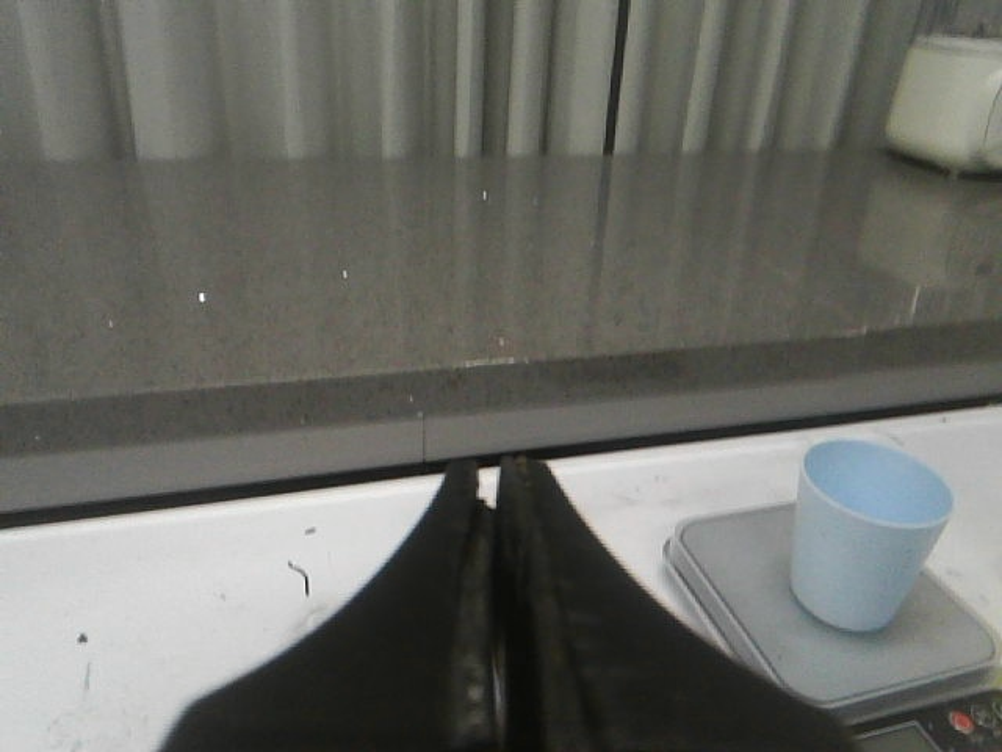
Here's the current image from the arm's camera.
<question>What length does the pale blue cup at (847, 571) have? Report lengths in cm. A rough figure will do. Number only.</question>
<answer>10</answer>
